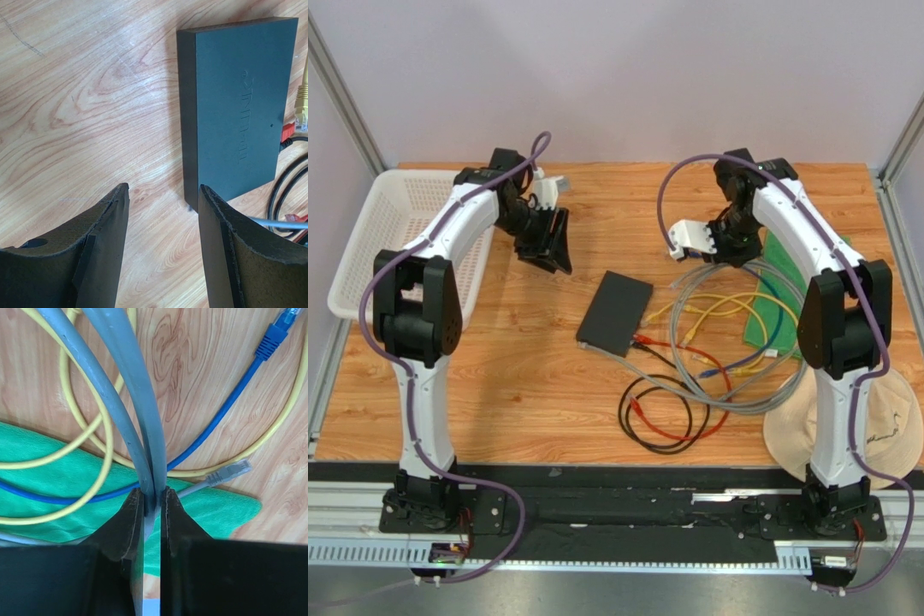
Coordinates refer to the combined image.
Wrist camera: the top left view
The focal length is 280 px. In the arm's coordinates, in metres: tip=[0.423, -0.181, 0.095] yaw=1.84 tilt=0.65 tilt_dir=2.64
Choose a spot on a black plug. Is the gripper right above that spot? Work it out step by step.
Black plug: pixel (288, 143)
Going straight down, the gripper lands at: (114, 141)
Gap right in the picture ≈ 0.194 m
Gap up in the picture ≈ -0.032 m
Picture right, in the arm's axes = (cos(yaw), sin(yaw)) = (cos(1.84), sin(1.84)) = (-0.266, 0.964)
Picture up, in the arm's axes = (-sin(yaw), cos(yaw)) = (-0.964, -0.266)
Move = gap right × picture right + gap up × picture up = 0.194 × (-0.266, 0.964) + (-0.032) × (-0.964, -0.266) = (-0.021, 0.196) m
Goal = tip + move = (0.423, -0.181) + (-0.021, 0.196) = (0.402, 0.015) m
Length of the move = √((-0.021)² + 0.196²) = 0.197 m
Lined up (within 0.02 m)? 0.197 ≥ 0.02, so no
